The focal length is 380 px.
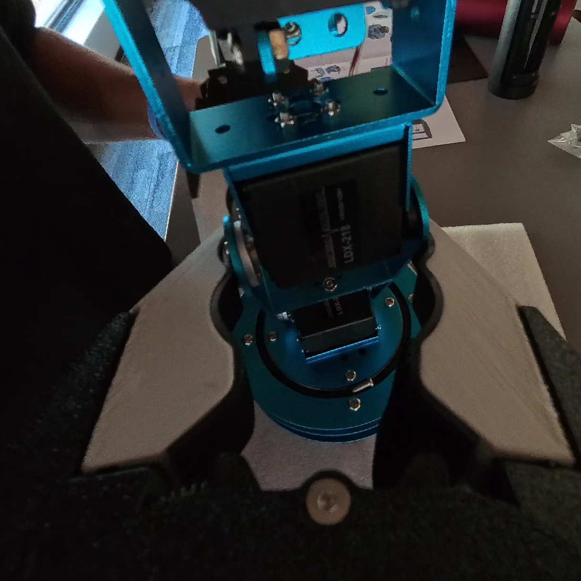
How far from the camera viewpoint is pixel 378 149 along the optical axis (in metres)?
0.088

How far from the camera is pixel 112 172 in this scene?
2344mm

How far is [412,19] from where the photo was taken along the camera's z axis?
0.075 metres

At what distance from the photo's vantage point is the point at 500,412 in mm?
65

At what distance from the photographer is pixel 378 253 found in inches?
4.45

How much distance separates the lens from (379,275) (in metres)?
0.142

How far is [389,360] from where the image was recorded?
0.635 ft

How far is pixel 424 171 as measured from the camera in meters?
0.375

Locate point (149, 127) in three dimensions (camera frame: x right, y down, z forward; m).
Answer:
(-0.138, -0.170, 0.393)

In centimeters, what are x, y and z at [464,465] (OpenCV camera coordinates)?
(3.1, 3.0, 6.5)

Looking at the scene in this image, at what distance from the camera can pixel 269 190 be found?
9.0cm

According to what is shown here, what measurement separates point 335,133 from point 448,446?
67mm

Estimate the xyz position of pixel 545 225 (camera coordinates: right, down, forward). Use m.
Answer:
(0.232, -0.060, 0.310)
